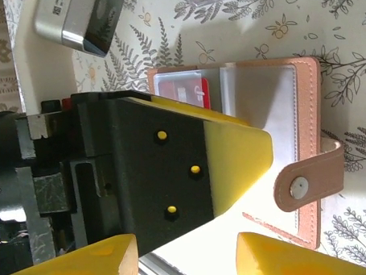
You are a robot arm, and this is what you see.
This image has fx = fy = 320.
Q1. Would the red credit card at [183, 88] remain out ahead of the end effector after it moves 8 centimetres forward? Write 1 for yes and 0 for no.
A1. 1

